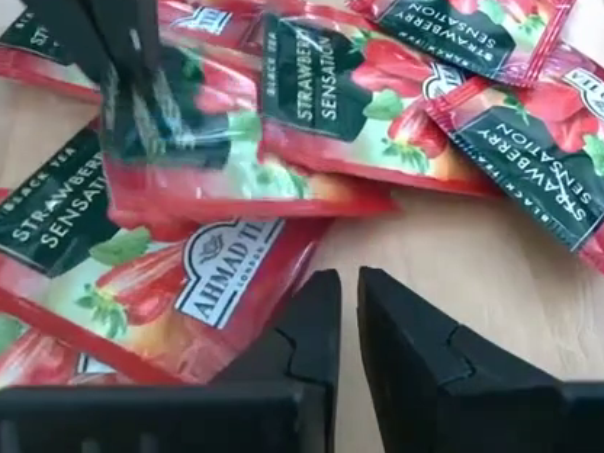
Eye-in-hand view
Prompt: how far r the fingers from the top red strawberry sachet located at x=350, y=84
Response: 5.7 cm

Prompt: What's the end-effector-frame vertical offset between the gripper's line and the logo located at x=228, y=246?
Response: 0.4 cm up

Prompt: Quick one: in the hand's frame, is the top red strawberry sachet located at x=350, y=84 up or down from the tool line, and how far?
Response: 4.0 cm up

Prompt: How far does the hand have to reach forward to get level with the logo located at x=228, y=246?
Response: 0.9 cm

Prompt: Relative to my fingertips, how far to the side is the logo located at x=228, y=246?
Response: 2.8 cm left

